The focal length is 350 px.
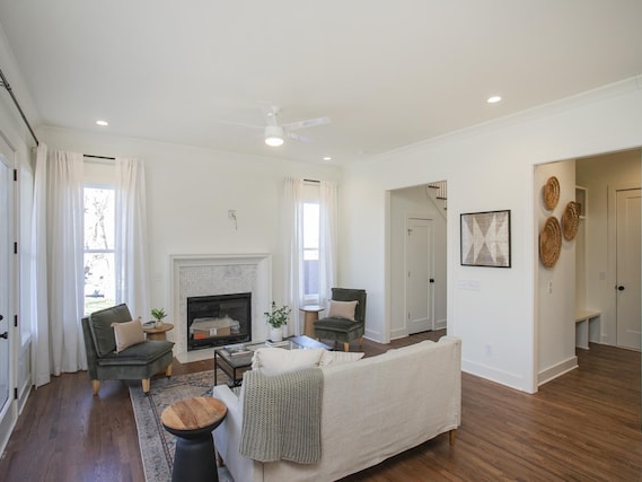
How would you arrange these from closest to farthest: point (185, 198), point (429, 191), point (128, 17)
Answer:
point (128, 17)
point (185, 198)
point (429, 191)

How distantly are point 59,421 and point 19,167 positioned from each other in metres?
2.41

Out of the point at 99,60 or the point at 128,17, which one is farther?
the point at 99,60

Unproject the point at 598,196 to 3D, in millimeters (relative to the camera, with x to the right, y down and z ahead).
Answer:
(4361, -694, 5730)

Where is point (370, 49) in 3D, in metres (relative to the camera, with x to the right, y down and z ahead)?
(0.36, -1.41, 2.61)

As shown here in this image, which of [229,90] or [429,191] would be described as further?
[429,191]

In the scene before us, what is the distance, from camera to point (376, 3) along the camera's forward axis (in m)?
2.12

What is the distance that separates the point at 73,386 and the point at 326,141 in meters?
4.30

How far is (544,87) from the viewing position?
3285 mm

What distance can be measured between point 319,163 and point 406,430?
4.69m

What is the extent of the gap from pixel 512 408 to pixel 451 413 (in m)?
1.15

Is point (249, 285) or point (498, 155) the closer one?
point (498, 155)

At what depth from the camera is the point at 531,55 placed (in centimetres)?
273

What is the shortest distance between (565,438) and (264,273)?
13.5 feet

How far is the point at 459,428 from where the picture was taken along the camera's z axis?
316 cm

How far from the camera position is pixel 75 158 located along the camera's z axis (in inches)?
169

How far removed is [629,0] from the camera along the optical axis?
7.02 feet

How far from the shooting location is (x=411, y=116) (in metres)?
4.01

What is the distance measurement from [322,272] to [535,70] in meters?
4.21

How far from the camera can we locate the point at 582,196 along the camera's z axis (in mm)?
5810

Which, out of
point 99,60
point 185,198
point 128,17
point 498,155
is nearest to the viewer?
point 128,17

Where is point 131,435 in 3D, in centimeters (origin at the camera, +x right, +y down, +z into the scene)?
(-161, 165, 295)

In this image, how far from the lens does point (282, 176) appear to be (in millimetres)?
5996
